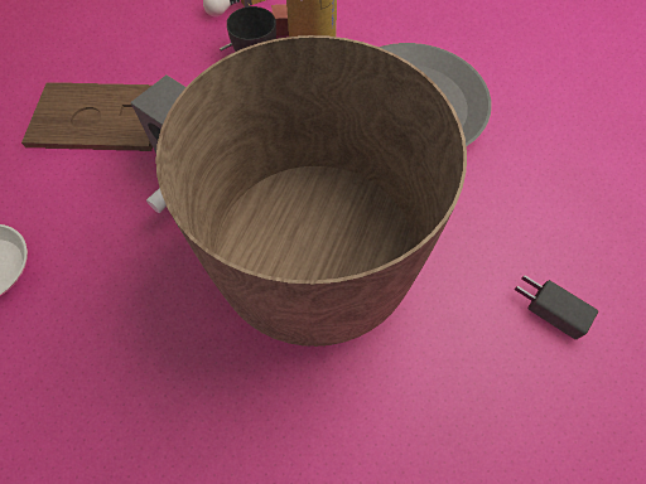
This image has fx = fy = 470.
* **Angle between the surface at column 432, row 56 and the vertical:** 57 degrees
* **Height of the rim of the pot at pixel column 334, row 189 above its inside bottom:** 0.15 meters
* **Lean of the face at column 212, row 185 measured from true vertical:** 3 degrees
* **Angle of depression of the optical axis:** 63 degrees
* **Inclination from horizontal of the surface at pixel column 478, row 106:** 33 degrees
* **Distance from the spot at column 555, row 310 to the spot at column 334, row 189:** 0.22 meters
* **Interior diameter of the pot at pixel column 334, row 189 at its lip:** 0.19 meters
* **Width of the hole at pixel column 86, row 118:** 0.03 meters
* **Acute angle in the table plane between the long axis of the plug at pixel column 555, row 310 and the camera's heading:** 52 degrees
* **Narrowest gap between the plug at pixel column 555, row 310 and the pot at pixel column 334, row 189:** 0.08 meters
